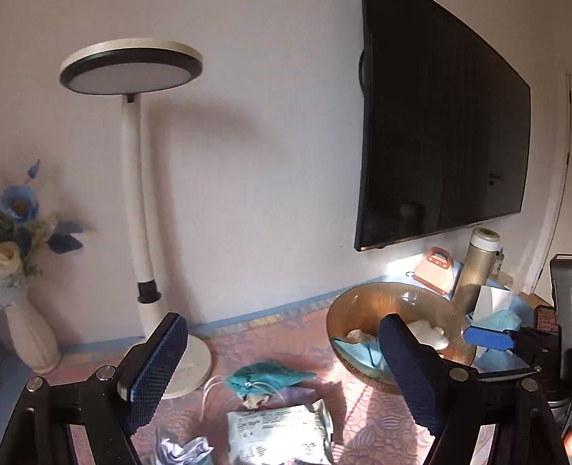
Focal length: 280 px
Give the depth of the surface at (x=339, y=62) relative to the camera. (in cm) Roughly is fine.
about 46 cm
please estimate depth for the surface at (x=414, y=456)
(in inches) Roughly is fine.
about 10 in
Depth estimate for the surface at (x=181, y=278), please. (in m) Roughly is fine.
about 0.48 m
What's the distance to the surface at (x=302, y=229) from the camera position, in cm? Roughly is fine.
about 56 cm
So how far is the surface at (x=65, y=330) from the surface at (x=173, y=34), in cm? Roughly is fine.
about 57 cm
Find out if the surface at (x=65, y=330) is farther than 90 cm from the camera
no
